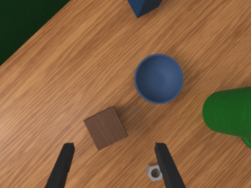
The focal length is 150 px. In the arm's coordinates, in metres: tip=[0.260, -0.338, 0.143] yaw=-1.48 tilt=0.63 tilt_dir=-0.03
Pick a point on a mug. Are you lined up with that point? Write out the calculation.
Mug: at (246, 115)
Going straight down, the gripper lands at: (108, 128)
Offset right in the image ≈ 0.176 m
Offset up in the image ≈ 0.019 m
Image right, in the arm's axes = (cos(yaw), sin(yaw)) = (cos(-1.48), sin(-1.48)) = (0.091, -0.996)
Image up, in the arm's axes = (-sin(yaw), cos(yaw)) = (0.996, 0.091)
Move = offset right * image right + offset up * image up = 0.176 * (0.091, -0.996) + 0.019 * (0.996, 0.091) = (0.035, -0.174) m
Target = tip + move = (0.260, -0.338) + (0.035, -0.174) = (0.295, -0.512) m
Length of the move = sqrt(0.035^2 + (-0.174)^2) = 0.177 m
Lined up (within 0.02 m)? 0.177 >= 0.02, so no
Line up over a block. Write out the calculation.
Block: at (105, 128)
Going straight down, the gripper lands at: (108, 128)
Offset right in the image ≈ -0.003 m
Offset up in the image ≈ 0.000 m
Image right, in the arm's axes = (cos(yaw), sin(yaw)) = (cos(-1.48), sin(-1.48)) = (0.091, -0.996)
Image up, in the arm's axes = (-sin(yaw), cos(yaw)) = (0.996, 0.091)
Move = offset right * image right + offset up * image up = -0.003 * (0.091, -0.996) + 0.000 * (0.996, 0.091) = (0.000, 0.003) m
Target = tip + move = (0.260, -0.338) + (0.000, 0.003) = (0.260, -0.335) m
Length of the move = sqrt(0.000^2 + 0.003^2) = 0.003 m
Lined up to begin with (within 0.02 m)? 0.003 < 0.02, so yes
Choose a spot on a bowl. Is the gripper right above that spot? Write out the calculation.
Bowl: at (158, 78)
Going straight down, the gripper lands at: (108, 128)
Offset right in the image ≈ 0.093 m
Offset up in the image ≈ 0.081 m
Image right, in the arm's axes = (cos(yaw), sin(yaw)) = (cos(-1.48), sin(-1.48)) = (0.091, -0.996)
Image up, in the arm's axes = (-sin(yaw), cos(yaw)) = (0.996, 0.091)
Move = offset right * image right + offset up * image up = 0.093 * (0.091, -0.996) + 0.081 * (0.996, 0.091) = (0.089, -0.085) m
Target = tip + move = (0.260, -0.338) + (0.089, -0.085) = (0.349, -0.423) m
Length of the move = sqrt(0.089^2 + (-0.085)^2) = 0.123 m
Lined up (within 0.02 m)? 0.123 >= 0.02, so no
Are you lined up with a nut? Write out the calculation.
Nut: at (156, 175)
Going straight down, the gripper lands at: (108, 128)
Offset right in the image ≈ 0.086 m
Offset up in the image ≈ -0.090 m
Image right, in the arm's axes = (cos(yaw), sin(yaw)) = (cos(-1.48), sin(-1.48)) = (0.091, -0.996)
Image up, in the arm's axes = (-sin(yaw), cos(yaw)) = (0.996, 0.091)
Move = offset right * image right + offset up * image up = 0.086 * (0.091, -0.996) + (-0.090) * (0.996, 0.091) = (-0.082, -0.094) m
Target = tip + move = (0.260, -0.338) + (-0.082, -0.094) = (0.178, -0.432) m
Length of the move = sqrt((-0.082)^2 + (-0.094)^2) = 0.125 m
Lined up (within 0.02 m)? 0.125 >= 0.02, so no
